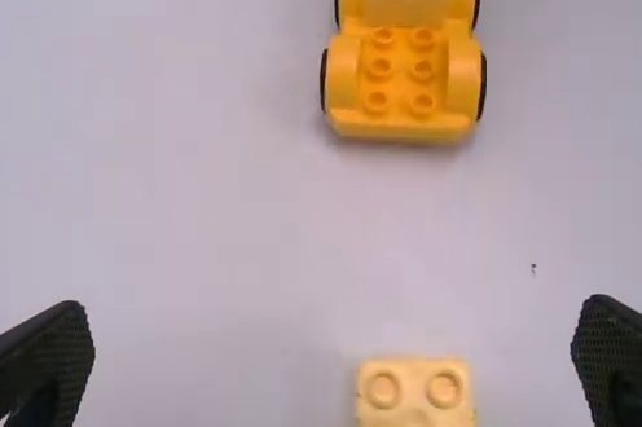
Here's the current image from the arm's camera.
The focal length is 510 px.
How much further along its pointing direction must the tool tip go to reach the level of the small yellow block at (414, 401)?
Approx. 20 mm
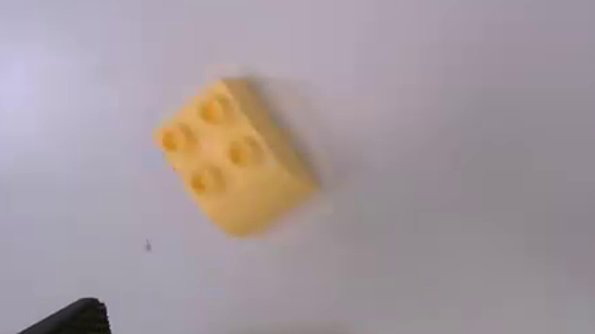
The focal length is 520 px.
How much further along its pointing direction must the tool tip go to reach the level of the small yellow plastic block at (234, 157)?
Approx. 69 mm
